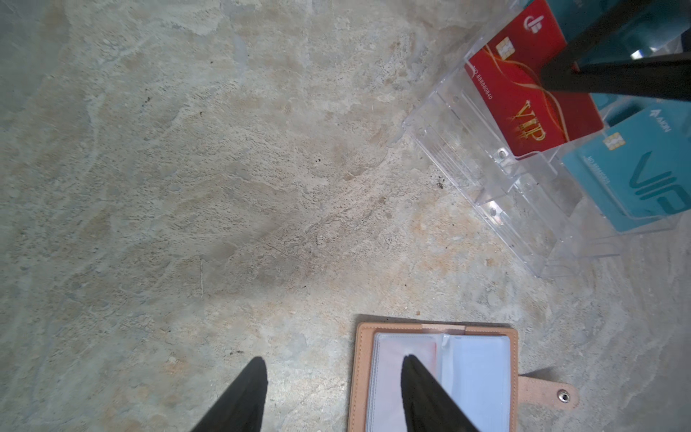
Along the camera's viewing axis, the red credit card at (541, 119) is 199 mm out.
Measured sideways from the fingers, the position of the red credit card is 174 mm to the right.
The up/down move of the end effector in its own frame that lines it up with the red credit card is 75 mm up.
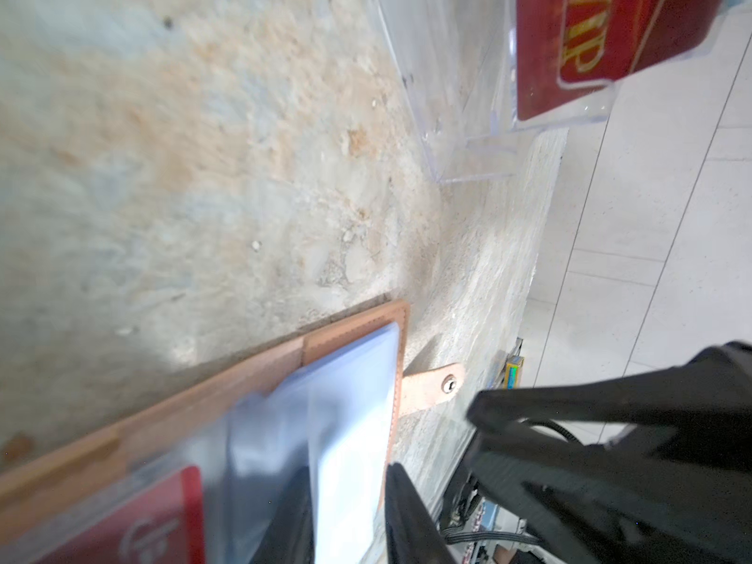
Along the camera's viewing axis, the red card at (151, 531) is 55 mm out.
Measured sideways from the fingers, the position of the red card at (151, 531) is 34 mm to the left.
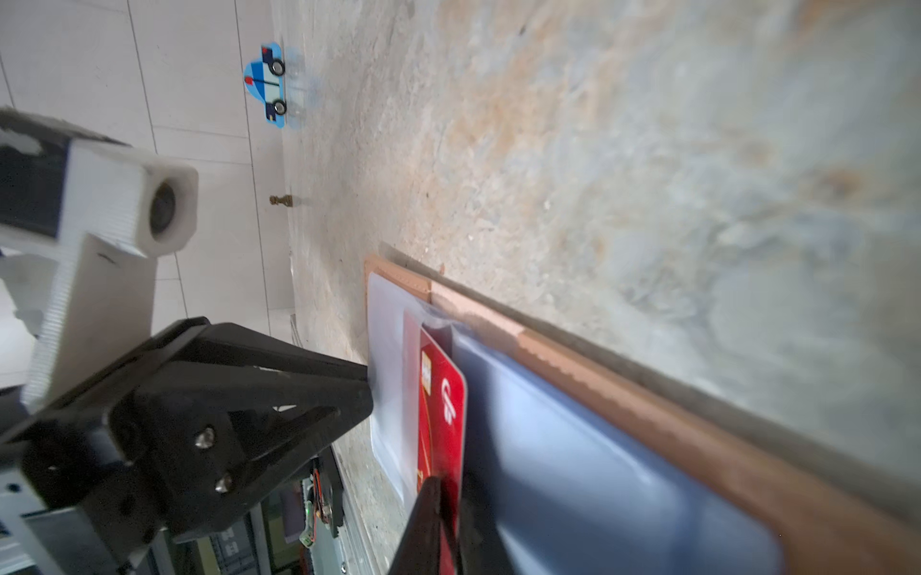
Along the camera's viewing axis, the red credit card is 96 mm out.
